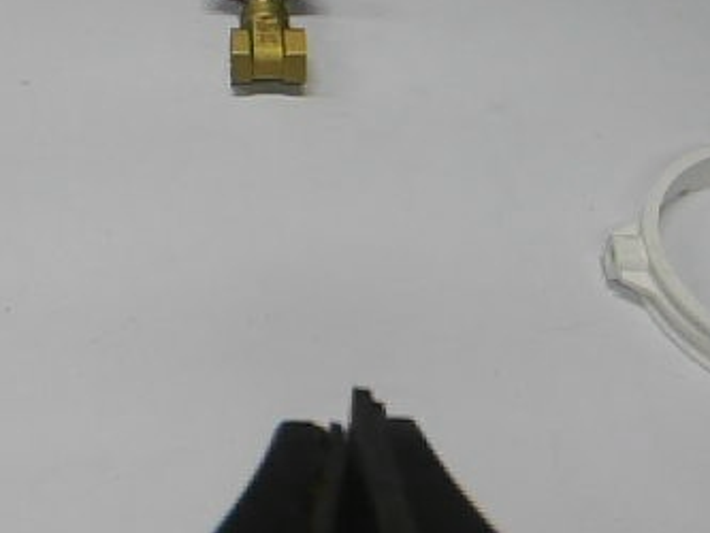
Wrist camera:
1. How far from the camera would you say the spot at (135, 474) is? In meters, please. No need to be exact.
approx. 0.35 meters
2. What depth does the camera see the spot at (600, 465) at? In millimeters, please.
approx. 364 millimeters
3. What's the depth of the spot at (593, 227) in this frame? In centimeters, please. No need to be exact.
approx. 44 centimeters
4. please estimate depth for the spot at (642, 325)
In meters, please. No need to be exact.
approx. 0.41 meters
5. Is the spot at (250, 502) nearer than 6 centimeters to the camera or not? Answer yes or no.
no
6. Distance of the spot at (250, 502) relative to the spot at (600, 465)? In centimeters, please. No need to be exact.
approx. 28 centimeters
